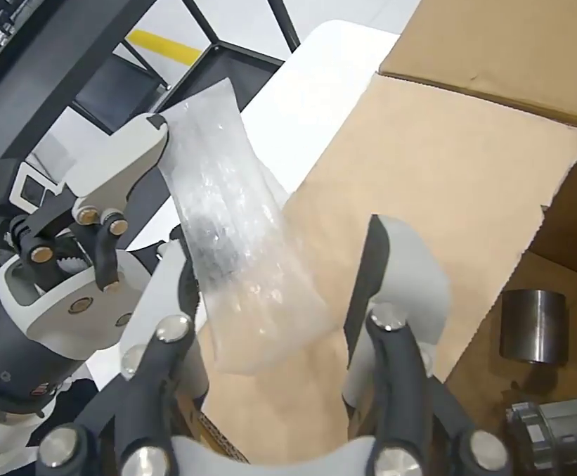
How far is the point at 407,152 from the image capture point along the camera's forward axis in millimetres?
189

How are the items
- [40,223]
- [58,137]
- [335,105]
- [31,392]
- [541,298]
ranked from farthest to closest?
[58,137], [335,105], [541,298], [31,392], [40,223]

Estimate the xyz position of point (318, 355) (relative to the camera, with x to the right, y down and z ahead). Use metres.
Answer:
(0.015, 0.061, 0.176)

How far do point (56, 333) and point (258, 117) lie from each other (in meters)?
0.382

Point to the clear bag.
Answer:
(229,228)

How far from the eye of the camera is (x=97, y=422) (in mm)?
74

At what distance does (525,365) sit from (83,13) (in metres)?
0.763

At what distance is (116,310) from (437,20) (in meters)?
0.254

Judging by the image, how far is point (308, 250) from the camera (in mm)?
197

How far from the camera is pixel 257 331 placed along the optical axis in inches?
6.47

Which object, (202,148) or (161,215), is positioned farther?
(161,215)

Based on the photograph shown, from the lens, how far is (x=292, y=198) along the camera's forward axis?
211 mm

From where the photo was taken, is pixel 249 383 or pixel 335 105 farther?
pixel 335 105

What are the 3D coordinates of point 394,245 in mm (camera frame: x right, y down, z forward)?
(30, 3, 98)

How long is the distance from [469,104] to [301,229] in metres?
0.117

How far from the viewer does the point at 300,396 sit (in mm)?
174

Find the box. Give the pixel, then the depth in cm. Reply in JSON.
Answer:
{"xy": [552, 16], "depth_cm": 16.8}

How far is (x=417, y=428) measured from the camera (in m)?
0.066

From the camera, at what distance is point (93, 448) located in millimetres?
69
